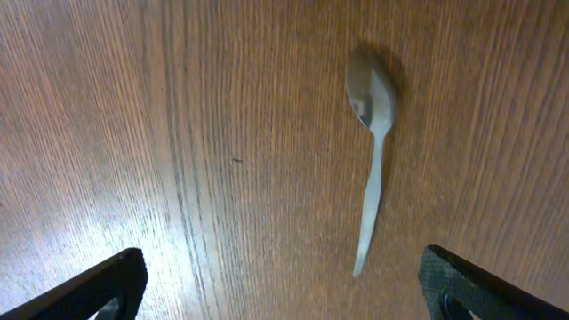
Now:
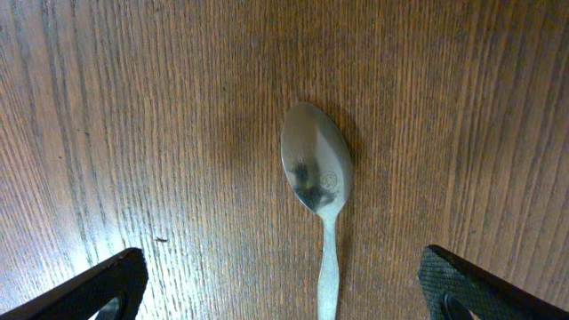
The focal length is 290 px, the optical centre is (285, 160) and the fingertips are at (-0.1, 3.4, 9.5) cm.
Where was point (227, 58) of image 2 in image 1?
[303, 7]
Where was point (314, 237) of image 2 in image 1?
[361, 160]
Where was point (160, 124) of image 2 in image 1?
[245, 63]
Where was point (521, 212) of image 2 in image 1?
[531, 141]
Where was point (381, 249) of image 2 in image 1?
[414, 171]
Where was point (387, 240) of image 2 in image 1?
[419, 164]
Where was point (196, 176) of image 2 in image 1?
[270, 106]
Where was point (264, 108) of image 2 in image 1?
[329, 51]
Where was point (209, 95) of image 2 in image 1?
[286, 39]
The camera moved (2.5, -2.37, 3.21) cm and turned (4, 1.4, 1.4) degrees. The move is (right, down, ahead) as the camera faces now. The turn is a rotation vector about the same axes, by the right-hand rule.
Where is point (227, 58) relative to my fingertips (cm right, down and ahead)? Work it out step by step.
Match in image 1: (303, 7)
Lens distortion: small
Corrected for the turn = (303, 7) rotated by (-4, -1.4, -1.4) degrees = (292, 32)
Shift in x = 292 - 227 = 65 px
Pixels from centre = 292 - 285 = 7 px
Depth = (focal length * move right - pixels from centre * move ahead) / shift = (290 * 2.5 - 7 * 3.21) / 65 = (725 - 22.47) / 65 = 702.53 / 65 = 10.8 cm
Right of the camera = (x - centre x) * depth / focal length = (227 - 285) * 10.8 / 290 = -2.2 cm
Down from the camera = (y - centre y) * depth / focal length = (58 - 160) * 10.8 / 290 = -3.8 cm
From the fingertips = (right, down, depth) - fingertips = (-2.2, -3.8, 10.8) - (-0.1, 3.4, 9.5) = (-2.1, -7.2, 1.3) cm
Would the fingertips close on that exact spot? no
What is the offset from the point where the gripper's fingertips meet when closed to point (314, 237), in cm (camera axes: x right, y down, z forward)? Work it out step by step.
Match in image 1: (361, 160)
Lens distortion: small
Corrected for the turn = (361, 160) rotated by (-4, -1.4, -1.4) degrees = (354, 178)
Shift in y = 178 - 237 = -59 px
Pixels from centre = 178 - 160 = 18 px
Depth = (focal length * move down - pixels from centre * move ahead) / shift = (290 * (-2.37) - 18 * 3.21) / (-59) = (-687.3 - 57.78) / (-59) = -745.08 / (-59) = 12.6 cm
Right of the camera = (x - centre x) * depth / focal length = (314 - 285) * 12.6 / 290 = 1.3 cm
Down from the camera = (y - centre y) * depth / focal length = (237 - 160) * 12.6 / 290 = 3.3 cm
From the fingertips = (right, down, depth) - fingertips = (1.3, 3.3, 12.6) - (-0.1, 3.4, 9.5) = (1.4, -0.1, 3.1) cm
Would the fingertips close on that exact spot? no
